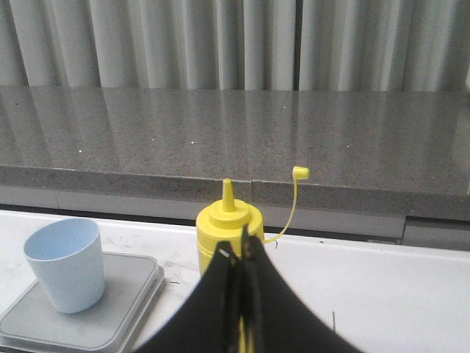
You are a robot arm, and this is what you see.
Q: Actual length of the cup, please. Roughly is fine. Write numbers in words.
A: Four inches.
